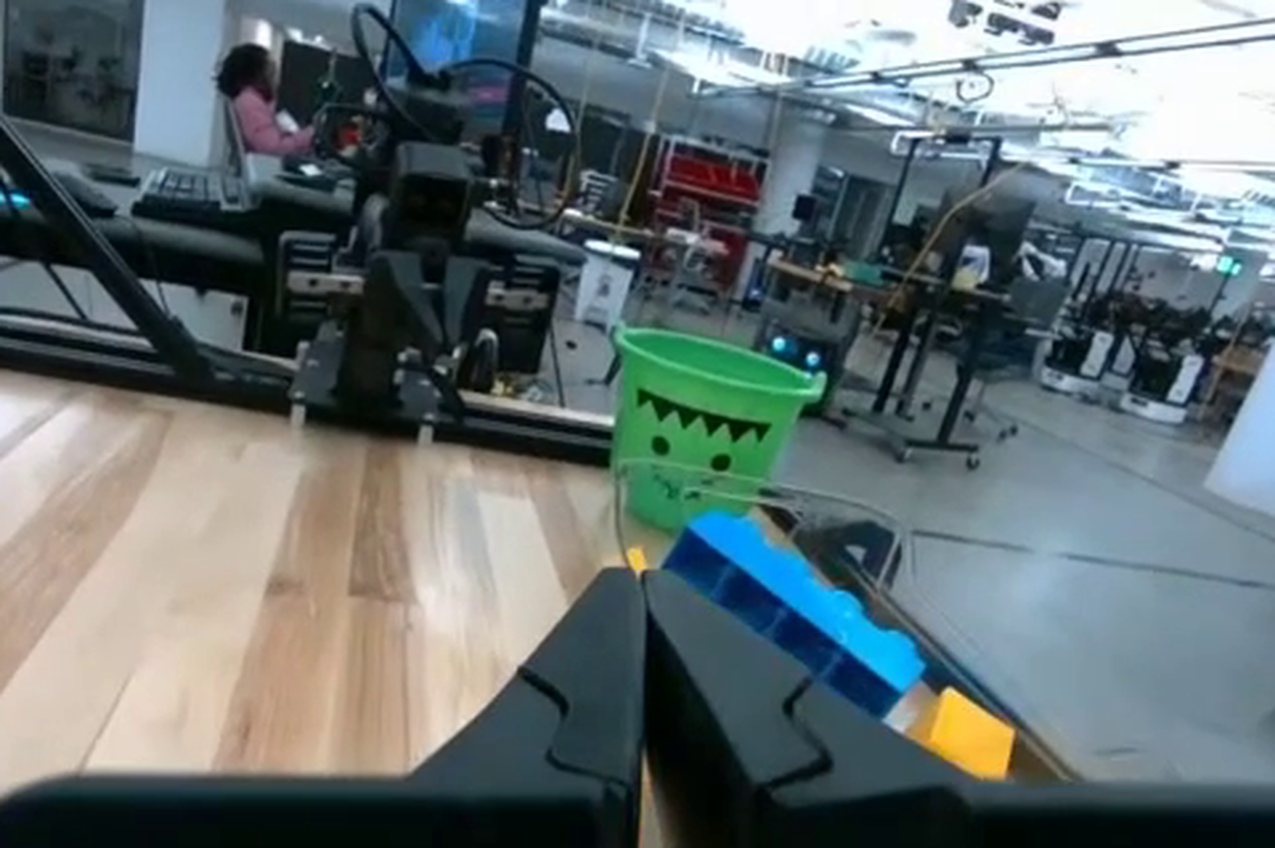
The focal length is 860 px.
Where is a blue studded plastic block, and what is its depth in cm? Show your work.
Location: (751, 573)
Opposite edges: (688, 530), (908, 687)
Apparent span = √((908 − 688)² + (687 − 530)²) = 270 px
True span ≈ 12.5 cm
Distance from the camera = focal length × true span / apparent span = 860 × 12.5 / 270 = 39.8 cm
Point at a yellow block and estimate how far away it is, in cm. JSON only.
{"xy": [963, 732], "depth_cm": 35.4}
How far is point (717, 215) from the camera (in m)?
5.555
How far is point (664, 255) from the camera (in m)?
5.491
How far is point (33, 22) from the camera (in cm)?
504.7
